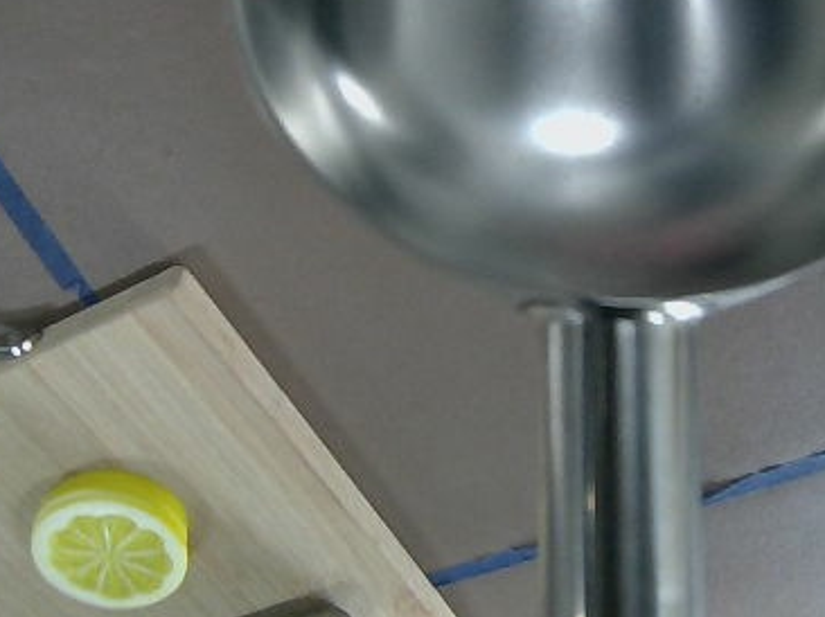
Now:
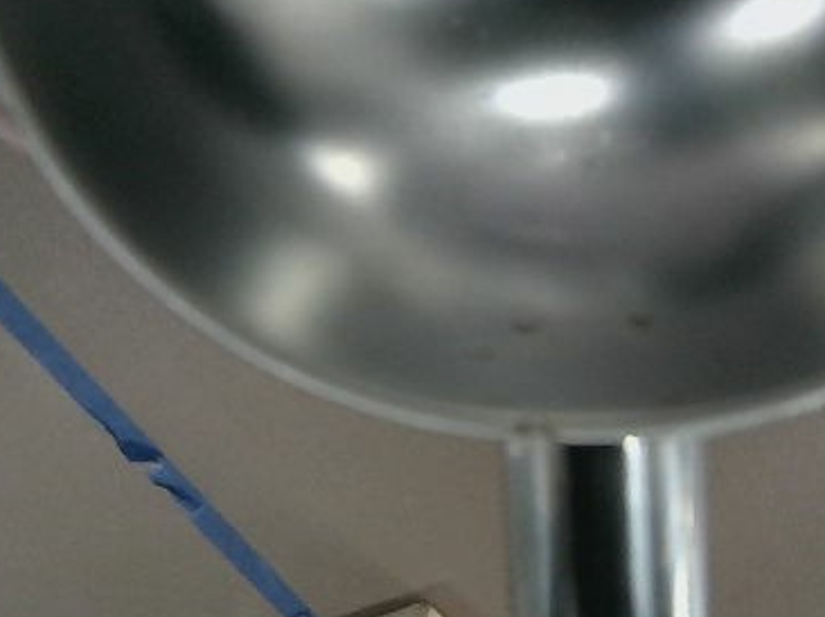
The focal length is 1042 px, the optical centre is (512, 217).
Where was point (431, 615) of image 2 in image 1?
[186, 274]
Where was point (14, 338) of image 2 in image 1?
out of view
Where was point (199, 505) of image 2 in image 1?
out of view
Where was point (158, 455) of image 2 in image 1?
out of view
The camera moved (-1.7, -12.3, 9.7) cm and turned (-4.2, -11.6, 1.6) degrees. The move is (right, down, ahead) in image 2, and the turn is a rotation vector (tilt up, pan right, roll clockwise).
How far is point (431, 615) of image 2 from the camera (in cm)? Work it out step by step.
Same point in image 1: (186, 274)
Lens distortion: small
Corrected for the turn = (186, 274) rotated by (4.2, 11.6, -1.6) degrees = (408, 202)
Disparity in y = 202 - 615 = -413 px
Pixels from centre = 202 - 217 = -15 px
Depth = (focal length × move down - pixels from centre × move ahead) / disparity = (1042 × (-12.3) - (-15) × 9.7) / (-413) = (-12816.6 - (-145.5)) / (-413) = -12671.1 / (-413) = 30.7 cm
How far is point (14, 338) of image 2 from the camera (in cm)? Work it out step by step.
Same point in image 1: out of view, so can't triangulate
Depth ≈ 26.6 cm
